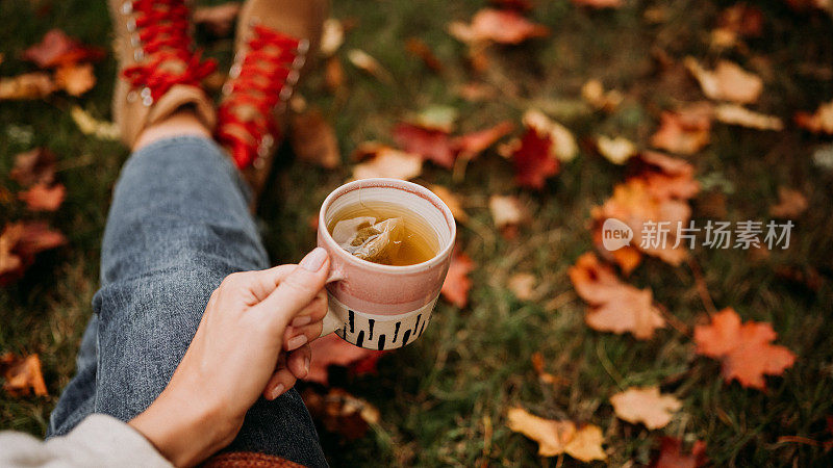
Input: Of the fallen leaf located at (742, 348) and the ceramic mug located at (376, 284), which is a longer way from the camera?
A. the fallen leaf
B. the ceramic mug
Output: A.
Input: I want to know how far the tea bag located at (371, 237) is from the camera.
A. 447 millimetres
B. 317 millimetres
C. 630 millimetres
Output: A.
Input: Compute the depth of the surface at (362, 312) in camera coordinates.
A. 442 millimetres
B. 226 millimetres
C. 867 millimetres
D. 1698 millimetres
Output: A.
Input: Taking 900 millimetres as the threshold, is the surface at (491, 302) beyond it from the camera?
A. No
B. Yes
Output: A.
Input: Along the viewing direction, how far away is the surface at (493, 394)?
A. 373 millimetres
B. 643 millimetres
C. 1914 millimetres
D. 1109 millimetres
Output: B.
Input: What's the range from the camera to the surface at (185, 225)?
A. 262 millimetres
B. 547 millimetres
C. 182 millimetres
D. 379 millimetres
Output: B.
